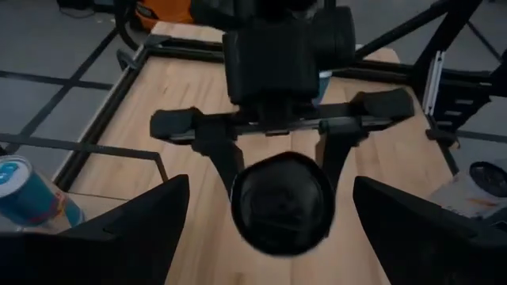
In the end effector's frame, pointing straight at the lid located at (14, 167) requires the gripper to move down.
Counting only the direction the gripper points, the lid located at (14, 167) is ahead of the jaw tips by 0.138 m.
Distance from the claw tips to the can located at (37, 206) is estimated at 0.302 m.
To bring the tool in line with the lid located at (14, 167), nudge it left.
